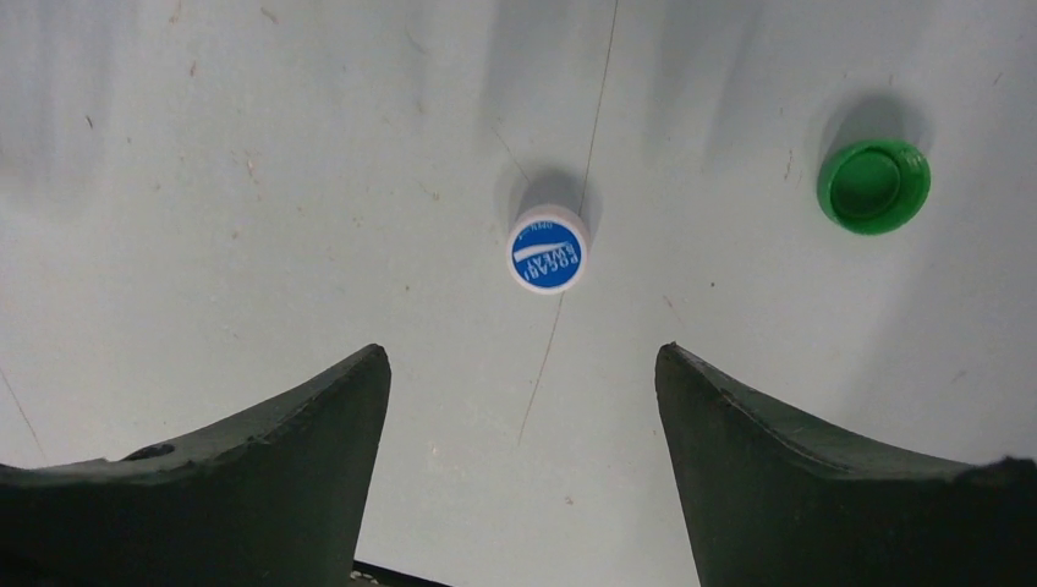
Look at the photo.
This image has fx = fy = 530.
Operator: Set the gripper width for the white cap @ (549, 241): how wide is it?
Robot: approx. 2.8 cm
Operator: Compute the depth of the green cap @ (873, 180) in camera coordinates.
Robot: approx. 17.4 cm
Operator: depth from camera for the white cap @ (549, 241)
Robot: approx. 18.3 cm
